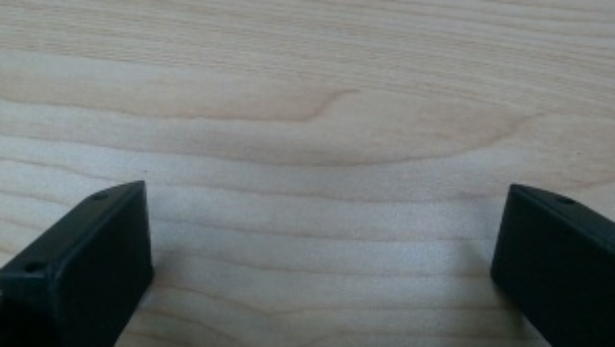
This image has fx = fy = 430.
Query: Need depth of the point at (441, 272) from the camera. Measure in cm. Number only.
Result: 10.6
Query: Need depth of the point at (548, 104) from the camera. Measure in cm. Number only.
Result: 13.2
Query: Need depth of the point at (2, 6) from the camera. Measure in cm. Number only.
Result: 14.3
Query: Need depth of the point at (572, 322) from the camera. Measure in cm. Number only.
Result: 7.2
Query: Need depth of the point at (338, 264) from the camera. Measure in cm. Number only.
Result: 10.6
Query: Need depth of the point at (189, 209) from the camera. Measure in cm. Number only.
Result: 11.1
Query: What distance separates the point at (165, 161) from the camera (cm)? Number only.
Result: 11.7
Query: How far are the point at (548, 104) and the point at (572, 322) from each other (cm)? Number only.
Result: 8.0
